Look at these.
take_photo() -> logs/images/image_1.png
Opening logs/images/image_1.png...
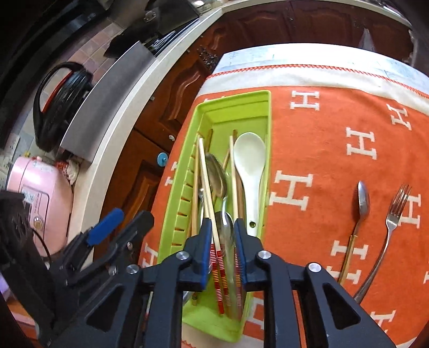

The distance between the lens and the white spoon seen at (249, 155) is 0.201 metres.
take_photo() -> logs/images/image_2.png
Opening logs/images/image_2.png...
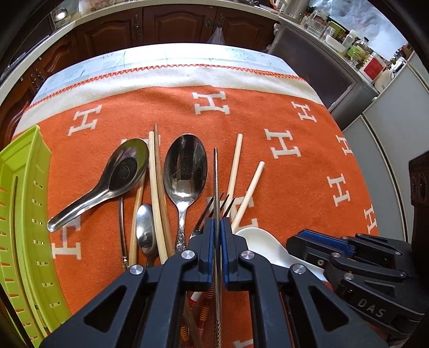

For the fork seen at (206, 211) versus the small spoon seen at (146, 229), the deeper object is the fork.
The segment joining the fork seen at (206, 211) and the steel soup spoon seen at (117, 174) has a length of 0.089 metres.
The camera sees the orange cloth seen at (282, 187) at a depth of 0.172 metres.
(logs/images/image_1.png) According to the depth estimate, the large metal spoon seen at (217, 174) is 0.208 metres from the camera.
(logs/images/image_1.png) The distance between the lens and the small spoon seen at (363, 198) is 0.127 metres.
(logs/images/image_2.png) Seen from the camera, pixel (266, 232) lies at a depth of 0.141 metres.
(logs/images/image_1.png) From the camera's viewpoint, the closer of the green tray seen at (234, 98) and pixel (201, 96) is the green tray seen at (234, 98).
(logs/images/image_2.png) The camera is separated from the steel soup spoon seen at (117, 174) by 0.133 metres.
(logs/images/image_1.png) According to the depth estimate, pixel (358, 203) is 0.137 metres from the camera.
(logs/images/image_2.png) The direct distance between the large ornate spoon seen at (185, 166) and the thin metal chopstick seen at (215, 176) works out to 0.030 metres.
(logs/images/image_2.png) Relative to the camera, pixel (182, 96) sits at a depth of 0.195 metres.
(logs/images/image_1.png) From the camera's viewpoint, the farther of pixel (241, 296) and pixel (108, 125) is pixel (108, 125).
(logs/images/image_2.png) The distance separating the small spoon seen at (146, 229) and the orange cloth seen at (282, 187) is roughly 0.144 metres.
